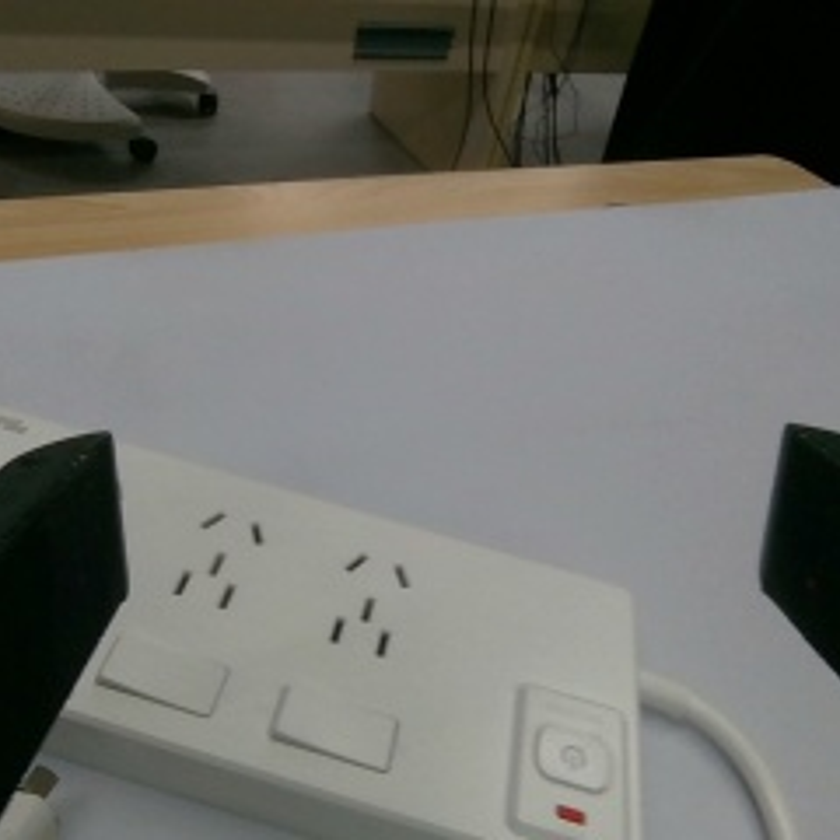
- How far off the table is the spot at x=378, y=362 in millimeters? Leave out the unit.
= 0
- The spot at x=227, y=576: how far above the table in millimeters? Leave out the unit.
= 25
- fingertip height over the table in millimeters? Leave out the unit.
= 123
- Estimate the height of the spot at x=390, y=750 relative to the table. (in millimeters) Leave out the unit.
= 26
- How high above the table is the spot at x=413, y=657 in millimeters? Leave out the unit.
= 25
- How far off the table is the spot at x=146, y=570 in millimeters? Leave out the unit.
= 26
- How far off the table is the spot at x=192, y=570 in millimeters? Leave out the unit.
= 25
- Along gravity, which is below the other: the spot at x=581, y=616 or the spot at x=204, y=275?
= spot at x=204, y=275
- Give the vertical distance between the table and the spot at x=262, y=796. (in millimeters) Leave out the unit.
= 16
